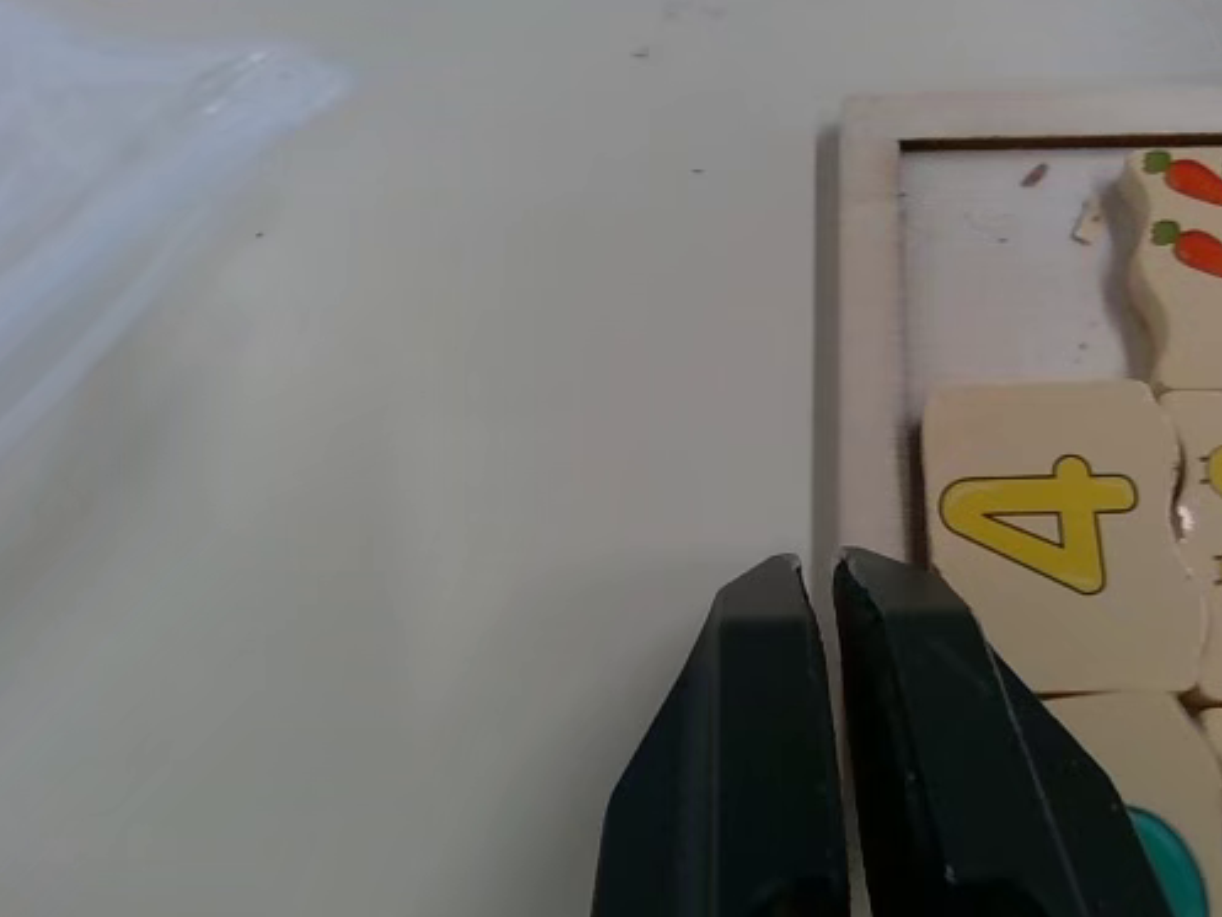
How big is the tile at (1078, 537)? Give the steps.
True size ~ 2.6 cm
Edge pixels: (929, 544), (1172, 533)
Size in pixels = sqrt((1172 - 929)**2 + (544 - 533)**2) = 243 px
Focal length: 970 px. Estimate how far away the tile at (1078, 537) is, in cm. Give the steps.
Depth = focal length * true size / size in pixels = 970 * 2.6 / 243 = 10.4 cm
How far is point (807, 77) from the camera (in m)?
0.145
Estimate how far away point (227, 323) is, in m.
0.135
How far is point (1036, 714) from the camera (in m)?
0.075
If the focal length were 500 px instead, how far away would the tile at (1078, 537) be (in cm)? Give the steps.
Depth = focal length * true size / size in pixels = 500 * 2.6 / 243 = 5.3 cm
